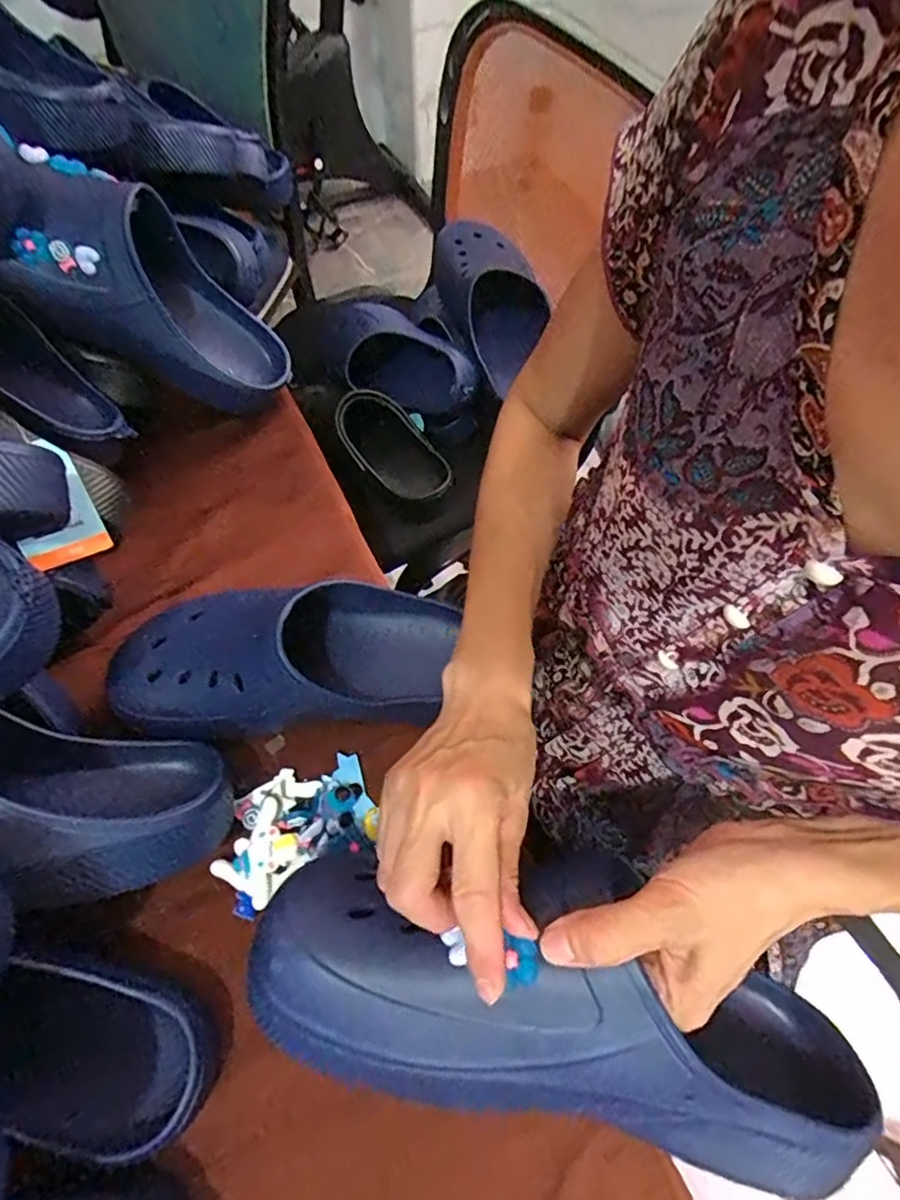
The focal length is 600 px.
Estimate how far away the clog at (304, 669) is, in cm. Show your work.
Opposite edges: (108, 671), (453, 649)
Actual size ≈ 24.3 cm
Apparent size = √((453 - 108)² + (671 - 649)²) = 346 px
Distance = focal length · actual size / apparent size = 600 · 24.3 / 346 = 42.1 cm
